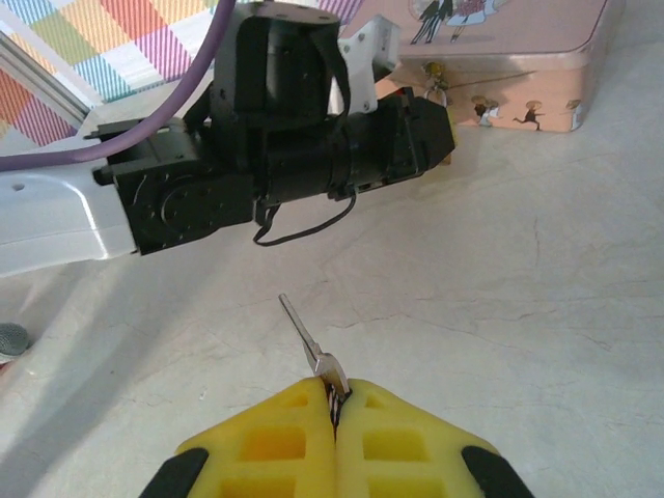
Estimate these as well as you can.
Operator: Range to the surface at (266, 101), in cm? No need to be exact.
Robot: 24cm
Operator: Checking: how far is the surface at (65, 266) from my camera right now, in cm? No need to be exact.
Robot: 59cm
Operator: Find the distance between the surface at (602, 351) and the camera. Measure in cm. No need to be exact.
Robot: 27cm
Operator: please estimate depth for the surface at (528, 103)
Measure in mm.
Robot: 353mm
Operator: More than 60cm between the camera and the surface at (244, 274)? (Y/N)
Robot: N
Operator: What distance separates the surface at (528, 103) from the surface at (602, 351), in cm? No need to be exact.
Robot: 21cm
